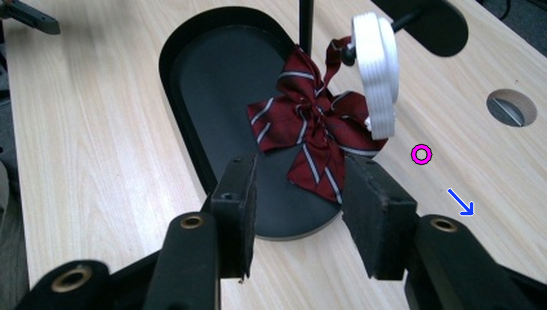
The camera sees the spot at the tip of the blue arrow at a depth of 10.3 in.
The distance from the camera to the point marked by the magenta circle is 11.4 in.
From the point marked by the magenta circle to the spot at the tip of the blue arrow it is 2.8 in.
